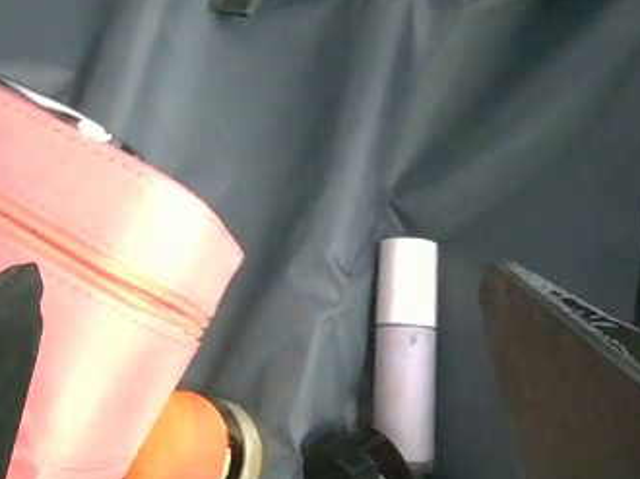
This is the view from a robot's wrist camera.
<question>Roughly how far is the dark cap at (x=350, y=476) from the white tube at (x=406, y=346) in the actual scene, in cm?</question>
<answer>7.1 cm</answer>
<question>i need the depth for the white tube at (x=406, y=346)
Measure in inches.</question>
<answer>15.0 in</answer>
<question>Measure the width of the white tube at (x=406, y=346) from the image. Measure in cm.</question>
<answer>3.0 cm</answer>
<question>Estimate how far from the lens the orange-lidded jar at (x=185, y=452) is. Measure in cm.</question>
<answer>33.1 cm</answer>
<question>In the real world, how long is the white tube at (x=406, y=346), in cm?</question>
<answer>10.9 cm</answer>
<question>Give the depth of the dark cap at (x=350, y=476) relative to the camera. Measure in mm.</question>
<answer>345 mm</answer>
